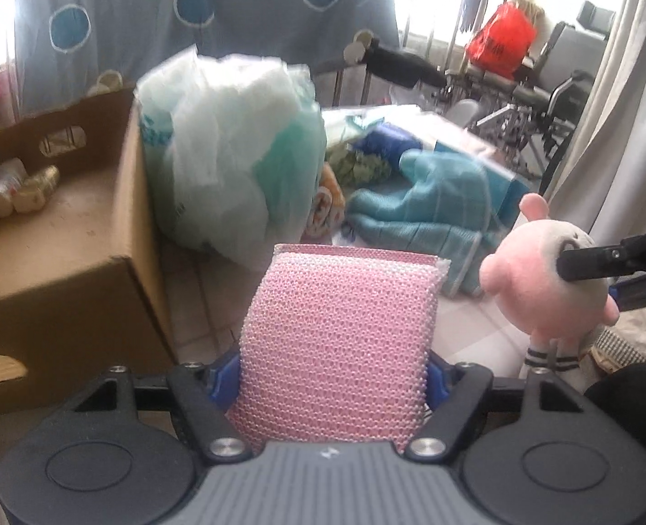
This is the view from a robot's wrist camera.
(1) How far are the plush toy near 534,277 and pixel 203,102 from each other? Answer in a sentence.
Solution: I get 25.3cm.
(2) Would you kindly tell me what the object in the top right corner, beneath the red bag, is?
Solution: A wheelchair
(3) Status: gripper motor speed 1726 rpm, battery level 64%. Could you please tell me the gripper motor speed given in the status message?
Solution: The gripper motor speed is 1726 rpm.
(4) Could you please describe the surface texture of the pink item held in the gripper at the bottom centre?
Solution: Bumpy, woven mesh
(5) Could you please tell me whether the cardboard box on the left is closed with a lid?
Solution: No, it's open.
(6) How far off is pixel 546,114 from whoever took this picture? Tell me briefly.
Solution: 98.2cm, roughly.
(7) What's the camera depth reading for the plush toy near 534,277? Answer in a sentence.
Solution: It's about 18.7cm away.
